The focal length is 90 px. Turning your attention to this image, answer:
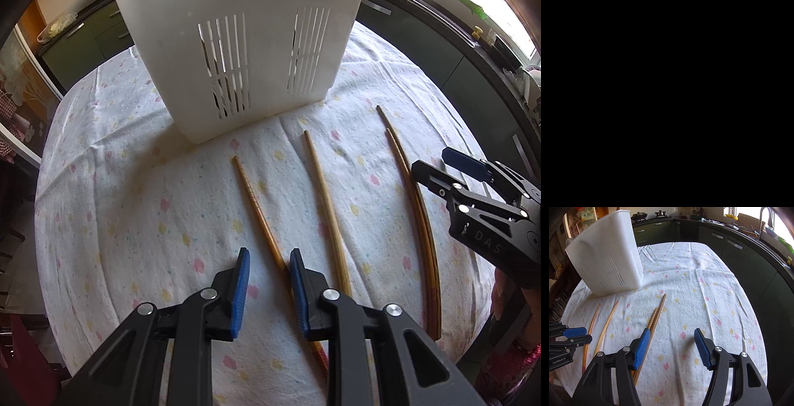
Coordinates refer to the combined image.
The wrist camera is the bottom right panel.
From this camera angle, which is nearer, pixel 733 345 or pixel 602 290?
pixel 733 345

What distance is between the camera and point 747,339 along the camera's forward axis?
10.9cm

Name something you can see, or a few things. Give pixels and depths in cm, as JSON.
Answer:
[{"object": "rumpled flowered cloth", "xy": [702, 280], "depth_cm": 18.7}]

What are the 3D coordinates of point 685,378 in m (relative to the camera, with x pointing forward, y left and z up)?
(0.094, -0.018, -0.089)

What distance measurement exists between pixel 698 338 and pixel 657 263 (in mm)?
220

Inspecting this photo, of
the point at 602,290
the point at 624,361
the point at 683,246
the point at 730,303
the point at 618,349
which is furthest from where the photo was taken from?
the point at 683,246

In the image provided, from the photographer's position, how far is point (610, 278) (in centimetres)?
14.8

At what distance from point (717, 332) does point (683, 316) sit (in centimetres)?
6.0

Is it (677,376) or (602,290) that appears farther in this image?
(602,290)

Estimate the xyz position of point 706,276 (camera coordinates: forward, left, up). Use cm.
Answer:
(19.3, -8.0, 7.1)

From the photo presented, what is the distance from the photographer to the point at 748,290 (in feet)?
1.298

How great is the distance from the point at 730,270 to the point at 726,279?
1.445 feet

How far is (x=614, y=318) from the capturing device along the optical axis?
0.495 ft

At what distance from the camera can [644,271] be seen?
22.0 centimetres

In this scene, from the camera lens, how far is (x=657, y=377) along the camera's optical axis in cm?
9.7

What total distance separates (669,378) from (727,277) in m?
0.236

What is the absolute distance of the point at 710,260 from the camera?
0.240m

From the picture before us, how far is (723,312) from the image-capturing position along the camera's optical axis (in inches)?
5.56
